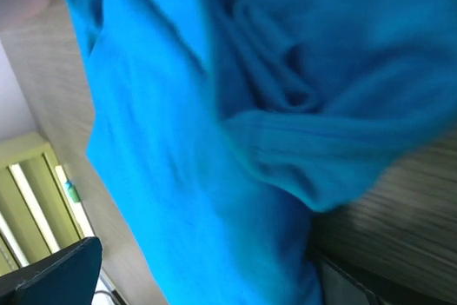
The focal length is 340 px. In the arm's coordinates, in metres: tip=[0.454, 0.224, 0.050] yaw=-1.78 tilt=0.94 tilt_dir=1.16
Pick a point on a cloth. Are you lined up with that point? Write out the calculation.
Cloth: at (281, 89)
Spot straight below the gripper: (204, 240)
Offset right in the picture ≈ 0.011 m
Offset up in the picture ≈ 0.068 m
Picture right, in the arm's axes = (cos(yaw), sin(yaw)) = (cos(-1.78), sin(-1.78)) = (-0.208, -0.978)
Picture up, in the arm's axes = (-sin(yaw), cos(yaw)) = (0.978, -0.208)
Move = offset right × picture right + offset up × picture up = 0.011 × (-0.208, -0.978) + 0.068 × (0.978, -0.208) = (0.064, -0.025) m
Goal = tip + move = (0.454, 0.224) + (0.064, -0.025) = (0.518, 0.199) m
Distance to move = √(0.064² + (-0.025)²) = 0.069 m
Lined up (within 0.02 m)? 0.069 ≥ 0.02, so no
